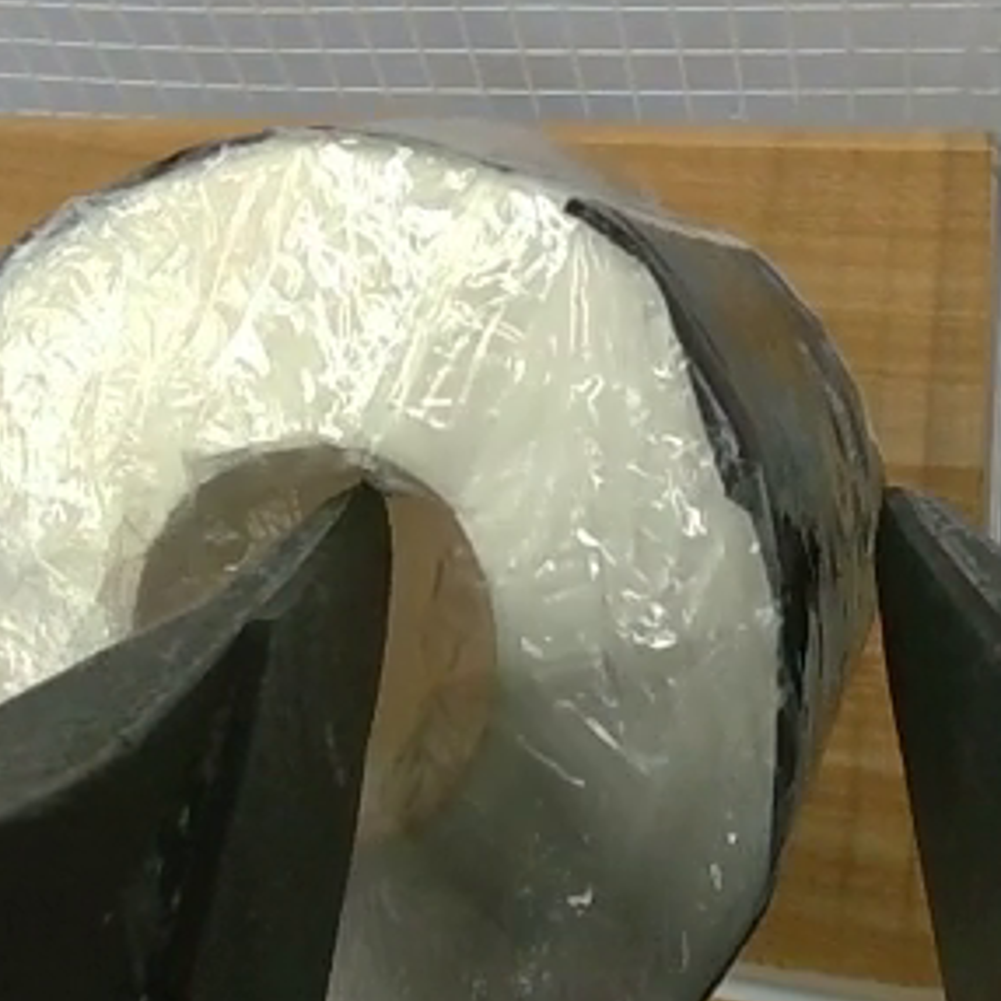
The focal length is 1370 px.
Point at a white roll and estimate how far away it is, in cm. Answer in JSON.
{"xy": [292, 313], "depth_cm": 12.8}
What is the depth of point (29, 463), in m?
0.133
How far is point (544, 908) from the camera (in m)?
0.127
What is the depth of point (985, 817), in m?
0.104
